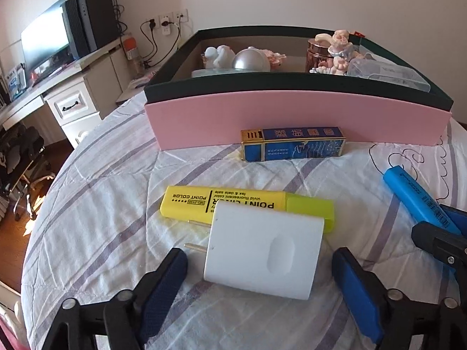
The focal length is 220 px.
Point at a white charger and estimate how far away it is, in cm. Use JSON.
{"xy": [262, 250], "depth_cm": 9.1}
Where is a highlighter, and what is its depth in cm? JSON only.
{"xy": [420, 204], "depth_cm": 11.6}
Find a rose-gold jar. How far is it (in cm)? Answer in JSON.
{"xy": [316, 55], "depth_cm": 20.8}
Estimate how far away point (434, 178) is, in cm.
14.7
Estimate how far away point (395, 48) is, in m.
1.049
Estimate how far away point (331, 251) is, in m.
0.115
